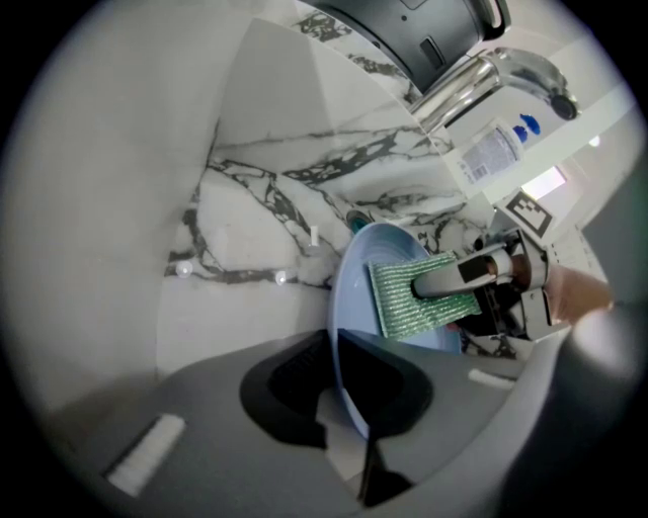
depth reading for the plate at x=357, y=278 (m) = 0.143
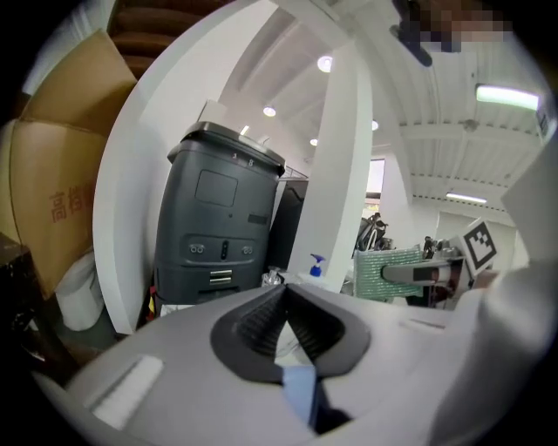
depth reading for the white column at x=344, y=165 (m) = 0.505
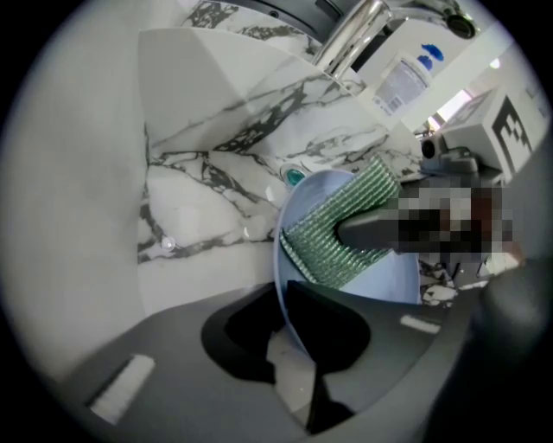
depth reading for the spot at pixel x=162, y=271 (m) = 0.078
